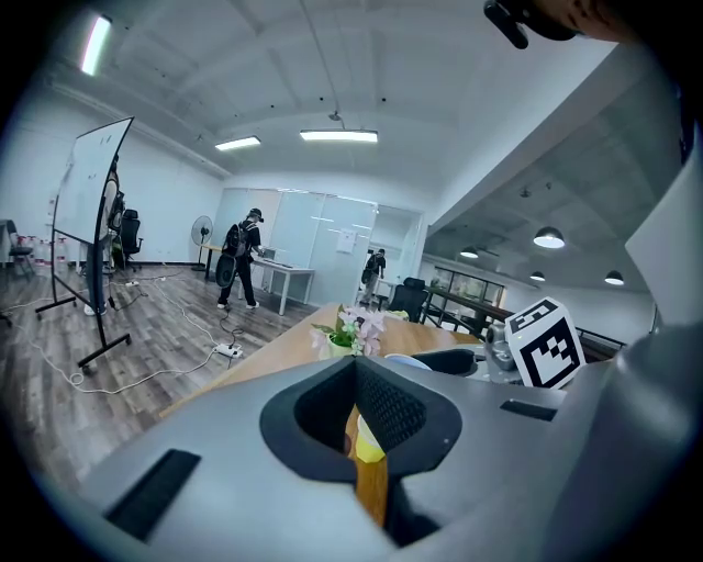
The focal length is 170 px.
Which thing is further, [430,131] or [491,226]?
[491,226]

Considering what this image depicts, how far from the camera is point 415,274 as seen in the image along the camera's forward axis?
3.26 metres

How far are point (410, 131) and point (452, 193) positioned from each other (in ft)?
4.39

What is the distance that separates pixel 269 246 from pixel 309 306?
5.673ft

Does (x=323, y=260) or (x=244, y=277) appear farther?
(x=323, y=260)

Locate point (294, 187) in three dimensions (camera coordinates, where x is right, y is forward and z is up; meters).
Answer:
(-1.353, 3.519, 2.134)

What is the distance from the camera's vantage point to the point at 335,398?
7.8 centimetres

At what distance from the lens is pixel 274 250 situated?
2.85 m

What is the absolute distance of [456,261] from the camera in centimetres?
506.3

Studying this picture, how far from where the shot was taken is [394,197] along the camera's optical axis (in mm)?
3230

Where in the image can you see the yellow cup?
(365, 440)

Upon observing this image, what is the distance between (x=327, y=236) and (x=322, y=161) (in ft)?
6.02

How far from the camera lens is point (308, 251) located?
352.4 cm

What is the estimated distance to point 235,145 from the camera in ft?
7.89

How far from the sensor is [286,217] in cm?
357.6

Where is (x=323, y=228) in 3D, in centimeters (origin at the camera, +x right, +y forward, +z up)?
(-62.1, 347.3, 104.9)

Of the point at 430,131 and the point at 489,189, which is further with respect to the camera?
the point at 430,131

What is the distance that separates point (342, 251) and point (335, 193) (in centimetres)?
130.8
